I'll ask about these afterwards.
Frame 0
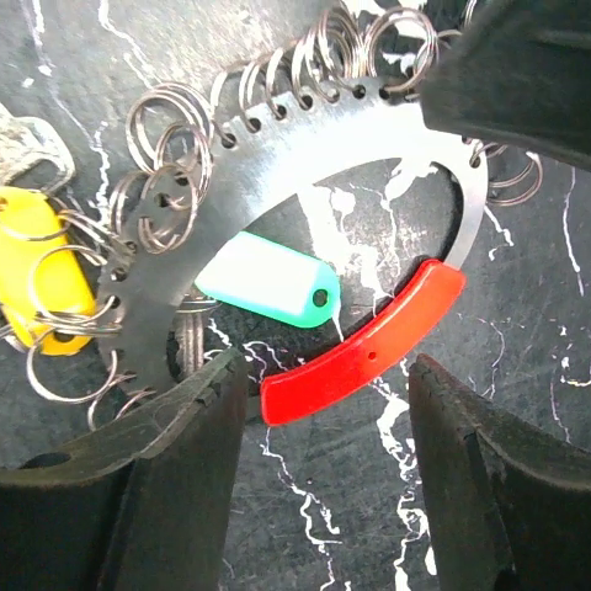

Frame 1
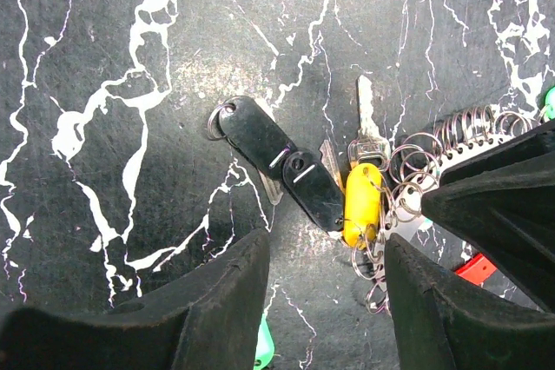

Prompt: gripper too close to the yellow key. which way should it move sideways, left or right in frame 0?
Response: Right

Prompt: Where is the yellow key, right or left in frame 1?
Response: Right

